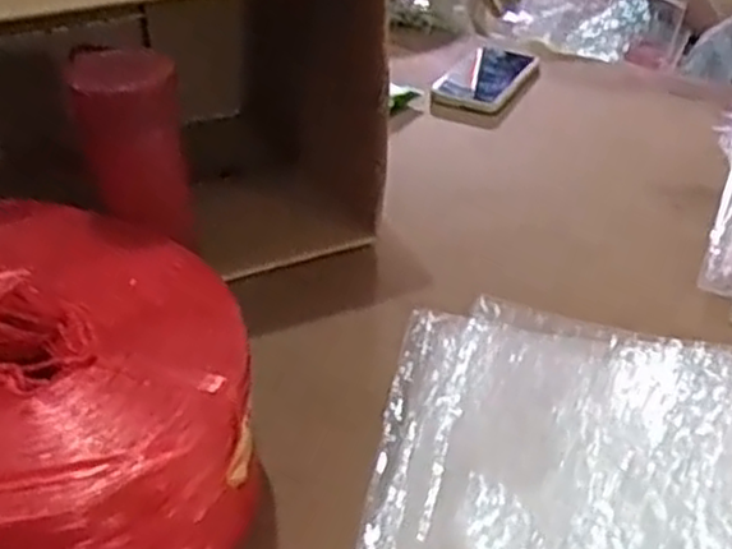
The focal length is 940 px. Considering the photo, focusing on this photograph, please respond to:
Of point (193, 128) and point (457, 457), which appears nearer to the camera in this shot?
point (457, 457)

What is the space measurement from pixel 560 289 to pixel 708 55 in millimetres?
1979

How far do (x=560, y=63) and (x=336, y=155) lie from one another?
1.500ft

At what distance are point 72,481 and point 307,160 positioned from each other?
0.510 m

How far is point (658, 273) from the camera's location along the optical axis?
2.584ft

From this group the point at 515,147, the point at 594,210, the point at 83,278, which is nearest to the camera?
the point at 83,278

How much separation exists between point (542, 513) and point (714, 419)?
0.126 meters

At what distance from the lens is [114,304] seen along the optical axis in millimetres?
578

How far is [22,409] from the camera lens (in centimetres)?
49.3

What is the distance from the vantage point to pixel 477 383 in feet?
1.893

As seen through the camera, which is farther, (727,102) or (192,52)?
(727,102)

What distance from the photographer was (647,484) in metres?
0.535

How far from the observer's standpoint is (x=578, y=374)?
1.922ft

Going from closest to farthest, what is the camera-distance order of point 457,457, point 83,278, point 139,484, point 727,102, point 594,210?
point 139,484 < point 457,457 < point 83,278 < point 594,210 < point 727,102

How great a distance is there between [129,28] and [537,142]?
1.422 ft

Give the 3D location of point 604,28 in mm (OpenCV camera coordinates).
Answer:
(340, -349, 1342)

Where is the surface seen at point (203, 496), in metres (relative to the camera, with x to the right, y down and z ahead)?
(-0.089, 0.122, 0.516)

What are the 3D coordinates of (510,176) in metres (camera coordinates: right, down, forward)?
(0.131, -0.088, 0.855)

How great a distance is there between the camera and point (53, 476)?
1.475 ft

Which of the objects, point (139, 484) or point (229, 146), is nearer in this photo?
point (139, 484)

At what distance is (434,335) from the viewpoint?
23.50 inches

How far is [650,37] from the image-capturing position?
1.330 meters

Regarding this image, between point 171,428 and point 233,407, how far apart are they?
4.0 cm
